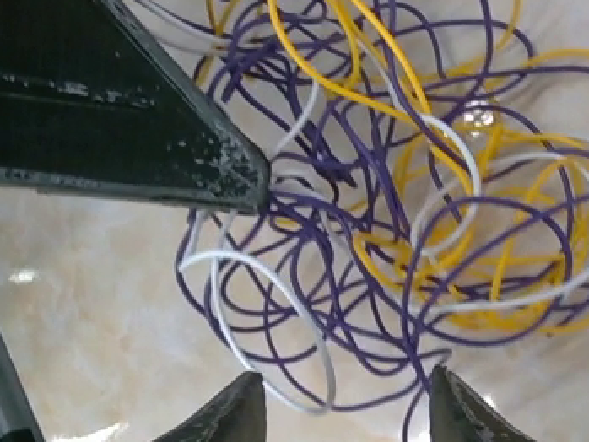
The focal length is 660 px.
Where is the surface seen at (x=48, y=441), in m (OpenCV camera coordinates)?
(-0.118, 0.106, 0.320)

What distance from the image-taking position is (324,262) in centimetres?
25.0

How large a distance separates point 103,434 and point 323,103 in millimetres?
177

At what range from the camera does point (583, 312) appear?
0.660ft

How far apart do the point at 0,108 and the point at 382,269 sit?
131mm

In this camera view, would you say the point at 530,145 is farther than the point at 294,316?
No

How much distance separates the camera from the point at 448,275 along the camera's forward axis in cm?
21.8

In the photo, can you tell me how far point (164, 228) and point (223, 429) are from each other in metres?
0.20

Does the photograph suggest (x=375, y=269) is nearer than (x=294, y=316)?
Yes

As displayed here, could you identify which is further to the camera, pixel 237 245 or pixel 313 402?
pixel 237 245

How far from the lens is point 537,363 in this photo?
0.21m

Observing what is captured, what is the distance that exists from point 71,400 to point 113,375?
0.03 meters

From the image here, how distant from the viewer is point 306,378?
0.25 meters

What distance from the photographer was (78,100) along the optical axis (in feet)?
0.53

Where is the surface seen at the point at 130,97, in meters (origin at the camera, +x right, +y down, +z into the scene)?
(-0.038, -0.029, 0.165)

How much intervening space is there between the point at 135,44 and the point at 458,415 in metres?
0.11

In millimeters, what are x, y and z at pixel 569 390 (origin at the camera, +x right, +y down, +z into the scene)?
(88, 54, 200)

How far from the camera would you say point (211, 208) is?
17.4 cm

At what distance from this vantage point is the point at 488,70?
0.22 metres

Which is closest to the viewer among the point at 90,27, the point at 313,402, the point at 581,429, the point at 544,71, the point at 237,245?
the point at 90,27

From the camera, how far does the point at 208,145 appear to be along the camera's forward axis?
0.17 m

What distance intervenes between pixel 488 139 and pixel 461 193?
20 millimetres

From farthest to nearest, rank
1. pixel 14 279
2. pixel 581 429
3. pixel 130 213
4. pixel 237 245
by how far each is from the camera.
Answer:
1. pixel 14 279
2. pixel 130 213
3. pixel 237 245
4. pixel 581 429
